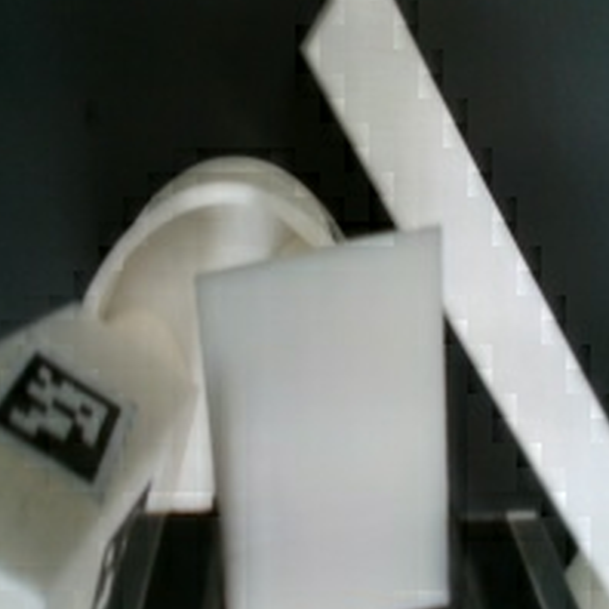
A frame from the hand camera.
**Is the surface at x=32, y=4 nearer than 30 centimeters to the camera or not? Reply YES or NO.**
YES

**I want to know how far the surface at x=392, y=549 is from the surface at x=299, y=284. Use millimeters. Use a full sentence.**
The surface at x=392, y=549 and the surface at x=299, y=284 sit about 30 millimeters from each other.

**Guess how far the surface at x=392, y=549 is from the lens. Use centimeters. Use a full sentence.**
The camera sees the surface at x=392, y=549 at a depth of 8.4 centimeters.

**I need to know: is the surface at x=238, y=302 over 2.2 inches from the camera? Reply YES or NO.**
YES

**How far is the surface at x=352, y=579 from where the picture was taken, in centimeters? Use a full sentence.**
The camera sees the surface at x=352, y=579 at a depth of 8.4 centimeters.

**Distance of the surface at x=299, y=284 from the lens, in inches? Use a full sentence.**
The estimated depth of the surface at x=299, y=284 from the camera is 3.1 inches.

